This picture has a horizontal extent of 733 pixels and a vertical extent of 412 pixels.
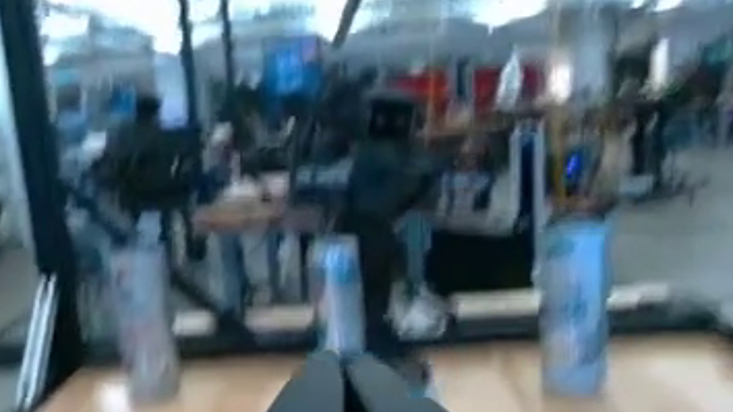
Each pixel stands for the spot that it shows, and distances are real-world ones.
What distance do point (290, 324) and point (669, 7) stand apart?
429.1cm

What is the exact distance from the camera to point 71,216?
73.9 centimetres

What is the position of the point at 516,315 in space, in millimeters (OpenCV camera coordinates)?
(173, 130, 816)

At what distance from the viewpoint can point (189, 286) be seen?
2.464 ft

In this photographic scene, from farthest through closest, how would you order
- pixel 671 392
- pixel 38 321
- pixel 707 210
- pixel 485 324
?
pixel 707 210
pixel 485 324
pixel 38 321
pixel 671 392

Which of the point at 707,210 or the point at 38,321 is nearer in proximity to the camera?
the point at 38,321

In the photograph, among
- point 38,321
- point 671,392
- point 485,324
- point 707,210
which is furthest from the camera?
point 707,210

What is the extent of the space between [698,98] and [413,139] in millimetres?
4476

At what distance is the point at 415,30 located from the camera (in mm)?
3895

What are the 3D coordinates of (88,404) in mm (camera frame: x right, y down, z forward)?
(-282, 200, 636)

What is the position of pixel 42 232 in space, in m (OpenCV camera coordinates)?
(-0.370, 0.029, 0.725)

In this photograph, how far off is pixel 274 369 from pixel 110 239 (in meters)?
0.24

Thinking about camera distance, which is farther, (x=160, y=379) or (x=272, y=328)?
(x=272, y=328)

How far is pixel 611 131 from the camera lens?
14.915 ft

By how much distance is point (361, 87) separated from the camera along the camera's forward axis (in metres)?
0.64

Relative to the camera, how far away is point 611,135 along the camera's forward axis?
454.9 centimetres

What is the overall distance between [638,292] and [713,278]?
3016mm

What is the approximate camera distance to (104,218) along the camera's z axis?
0.75 meters

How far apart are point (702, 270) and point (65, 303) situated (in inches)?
140.39

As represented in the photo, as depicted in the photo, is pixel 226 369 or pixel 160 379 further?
pixel 226 369

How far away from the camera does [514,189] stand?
422.0 centimetres

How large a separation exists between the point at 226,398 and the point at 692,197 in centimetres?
470.5

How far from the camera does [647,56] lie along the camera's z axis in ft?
14.62
